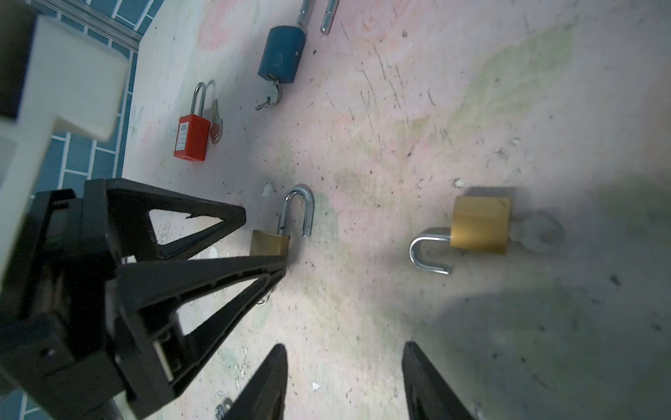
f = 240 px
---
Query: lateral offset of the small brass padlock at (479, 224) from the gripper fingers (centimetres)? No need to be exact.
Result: 6 centimetres right
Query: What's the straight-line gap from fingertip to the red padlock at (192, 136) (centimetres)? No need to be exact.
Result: 28 centimetres
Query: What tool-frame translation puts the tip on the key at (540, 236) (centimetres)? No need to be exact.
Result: 7 centimetres right, 4 centimetres up, 1 centimetre forward
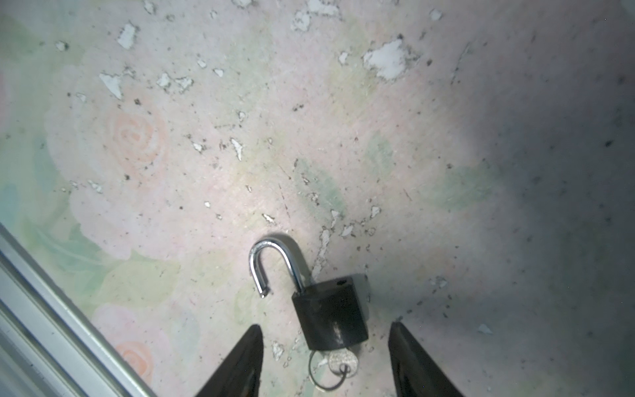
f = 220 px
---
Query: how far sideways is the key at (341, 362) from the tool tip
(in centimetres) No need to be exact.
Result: 1 centimetre right
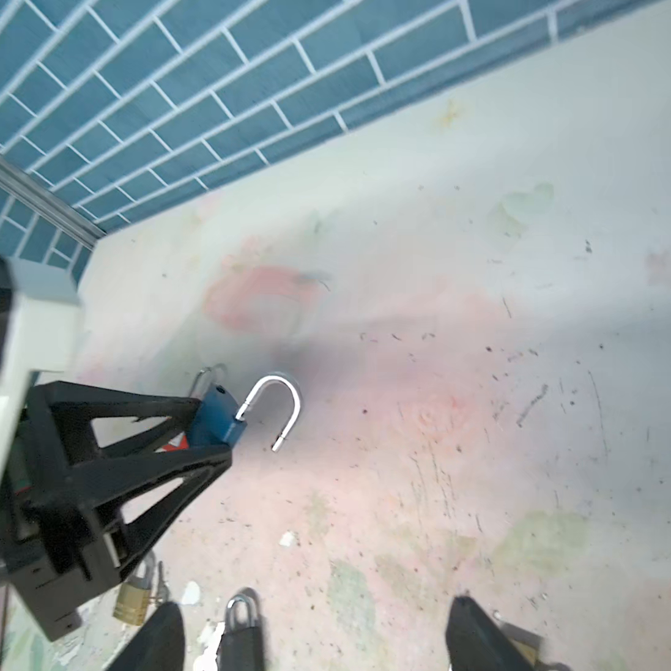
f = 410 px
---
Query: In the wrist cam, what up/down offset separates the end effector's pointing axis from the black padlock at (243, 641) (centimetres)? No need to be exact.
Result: 19 centimetres down
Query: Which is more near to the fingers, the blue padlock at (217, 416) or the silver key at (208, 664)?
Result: the blue padlock
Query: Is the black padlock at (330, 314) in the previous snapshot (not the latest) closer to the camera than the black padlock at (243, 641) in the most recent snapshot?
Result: yes
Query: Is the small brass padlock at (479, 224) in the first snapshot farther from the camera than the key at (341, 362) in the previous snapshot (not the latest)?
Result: no
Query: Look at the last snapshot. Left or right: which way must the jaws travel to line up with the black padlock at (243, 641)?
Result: left
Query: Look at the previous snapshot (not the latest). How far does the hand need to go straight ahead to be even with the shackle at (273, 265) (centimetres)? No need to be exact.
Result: 3 centimetres
